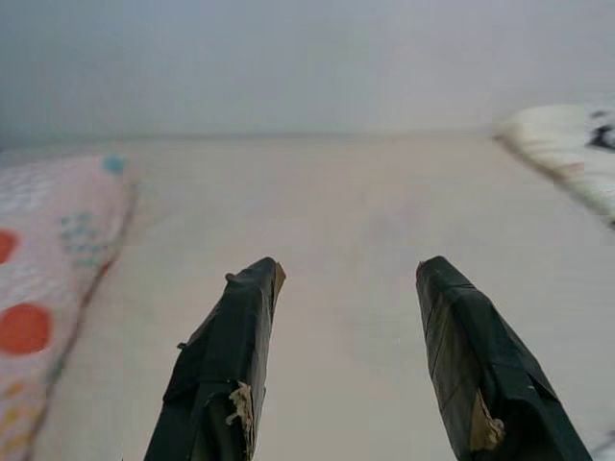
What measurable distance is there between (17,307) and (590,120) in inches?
44.04

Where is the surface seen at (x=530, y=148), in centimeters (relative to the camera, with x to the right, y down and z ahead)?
(50.2, -17.6, 87.6)

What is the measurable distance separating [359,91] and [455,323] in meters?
0.890

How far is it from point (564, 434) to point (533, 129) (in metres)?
0.995

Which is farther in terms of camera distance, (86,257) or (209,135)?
(209,135)

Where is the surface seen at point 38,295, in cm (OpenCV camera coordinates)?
(-28.9, 7.4, 42.2)

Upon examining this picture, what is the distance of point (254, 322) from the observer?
0.243 ft

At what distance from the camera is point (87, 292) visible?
557 mm

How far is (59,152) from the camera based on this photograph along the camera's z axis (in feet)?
2.872

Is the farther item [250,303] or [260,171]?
[260,171]

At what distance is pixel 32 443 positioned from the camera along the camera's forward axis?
0.399 metres

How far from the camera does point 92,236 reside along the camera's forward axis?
1.761ft

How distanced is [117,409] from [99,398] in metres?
0.028

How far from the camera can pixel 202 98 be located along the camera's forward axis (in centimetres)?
88.6

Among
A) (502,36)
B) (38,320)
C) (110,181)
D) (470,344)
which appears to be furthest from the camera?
(502,36)

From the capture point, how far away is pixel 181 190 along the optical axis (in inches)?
30.63

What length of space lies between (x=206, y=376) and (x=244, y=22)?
0.882 meters

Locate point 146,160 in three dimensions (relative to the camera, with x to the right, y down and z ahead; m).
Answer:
(-0.349, -0.143, 0.851)

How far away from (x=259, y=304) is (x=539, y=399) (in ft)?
0.166

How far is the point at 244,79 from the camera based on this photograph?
0.869 meters

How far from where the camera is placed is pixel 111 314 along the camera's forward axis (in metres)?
0.528

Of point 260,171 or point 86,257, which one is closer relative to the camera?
point 86,257

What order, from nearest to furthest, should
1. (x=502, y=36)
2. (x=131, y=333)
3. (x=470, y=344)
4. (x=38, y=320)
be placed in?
(x=470, y=344), (x=38, y=320), (x=131, y=333), (x=502, y=36)
